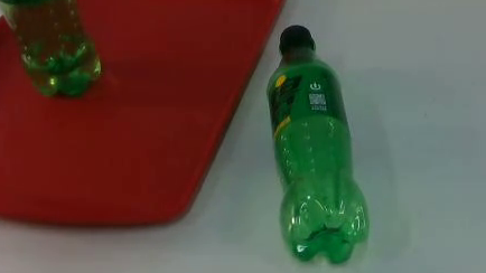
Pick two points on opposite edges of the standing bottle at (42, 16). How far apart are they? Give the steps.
Actual size ≈ 5.5 cm
Edge pixels: (10, 27), (77, 5)
Apparent size = √((77 - 10)² + (27 - 5)²) = 71 px
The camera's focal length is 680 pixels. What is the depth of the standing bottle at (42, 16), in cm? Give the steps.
Depth = focal length × actual size / apparent size = 680 × 5.5 / 71 = 52.7 cm
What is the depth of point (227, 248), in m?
0.497
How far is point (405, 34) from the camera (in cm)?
66.8
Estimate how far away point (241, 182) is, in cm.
54.1
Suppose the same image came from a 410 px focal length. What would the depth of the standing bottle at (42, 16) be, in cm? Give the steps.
Depth = focal length × actual size / apparent size = 410 × 5.5 / 71 = 31.8 cm
